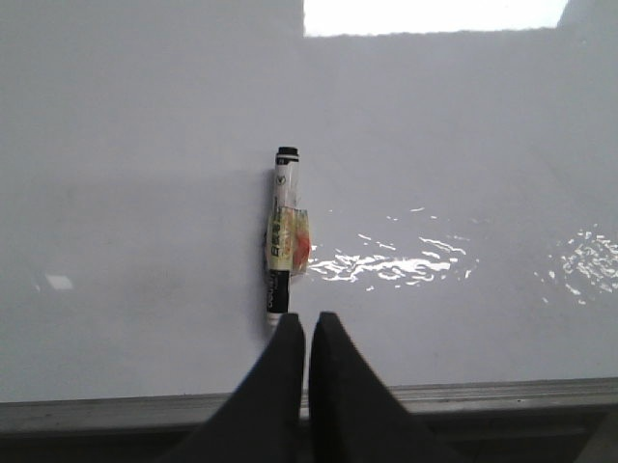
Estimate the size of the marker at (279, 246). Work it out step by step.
Real size ≈ 11.3 cm
Endpoints: (274, 324), (286, 146)
Size in pixels = √((286 - 274)² + (324 - 146)²) = 178 px
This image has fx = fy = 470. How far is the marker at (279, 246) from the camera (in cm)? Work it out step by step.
Distance from the camera = focal length × real size / size in pixels = 470 × 11.3 / 178 = 29.8 cm
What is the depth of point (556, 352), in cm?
33.5
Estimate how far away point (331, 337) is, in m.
0.10
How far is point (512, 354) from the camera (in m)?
0.33
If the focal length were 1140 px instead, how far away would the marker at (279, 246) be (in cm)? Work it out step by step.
Distance from the camera = focal length × real size / size in pixels = 1140 × 11.3 / 178 = 72.4 cm
